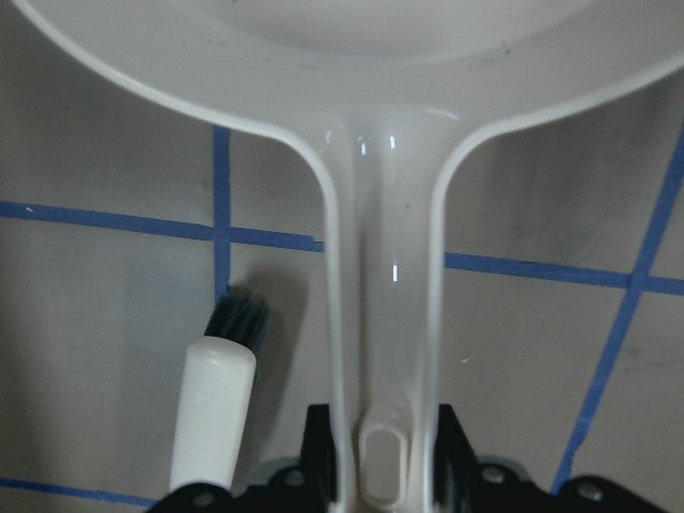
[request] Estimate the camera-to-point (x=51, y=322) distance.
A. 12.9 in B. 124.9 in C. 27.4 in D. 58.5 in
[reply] A
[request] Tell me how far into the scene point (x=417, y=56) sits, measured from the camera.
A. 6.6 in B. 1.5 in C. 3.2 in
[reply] A
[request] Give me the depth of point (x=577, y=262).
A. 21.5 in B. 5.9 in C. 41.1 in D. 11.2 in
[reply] D
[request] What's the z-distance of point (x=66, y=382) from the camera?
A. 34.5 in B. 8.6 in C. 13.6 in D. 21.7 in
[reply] C
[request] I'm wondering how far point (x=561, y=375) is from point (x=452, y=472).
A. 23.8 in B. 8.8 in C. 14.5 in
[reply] B
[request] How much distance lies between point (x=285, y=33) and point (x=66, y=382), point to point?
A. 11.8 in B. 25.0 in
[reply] A
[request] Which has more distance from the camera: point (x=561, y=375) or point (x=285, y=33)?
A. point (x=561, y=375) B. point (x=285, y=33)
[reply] A
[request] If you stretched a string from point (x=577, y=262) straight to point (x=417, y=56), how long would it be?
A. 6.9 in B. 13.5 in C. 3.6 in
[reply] A
